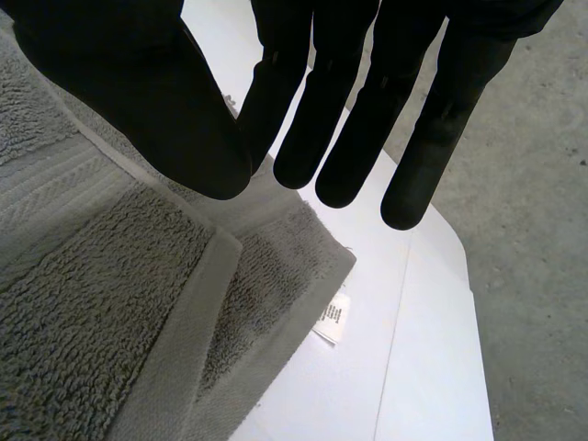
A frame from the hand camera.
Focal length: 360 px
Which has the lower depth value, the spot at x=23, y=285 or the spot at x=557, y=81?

the spot at x=23, y=285

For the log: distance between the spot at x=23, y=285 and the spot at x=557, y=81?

65.0 cm

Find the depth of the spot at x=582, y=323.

63.0 cm

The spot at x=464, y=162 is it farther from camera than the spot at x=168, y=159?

yes

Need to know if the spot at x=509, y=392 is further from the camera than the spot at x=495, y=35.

yes

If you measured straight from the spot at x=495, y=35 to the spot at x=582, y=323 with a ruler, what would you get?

74.3 cm

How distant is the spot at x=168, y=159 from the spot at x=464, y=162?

61.5 cm

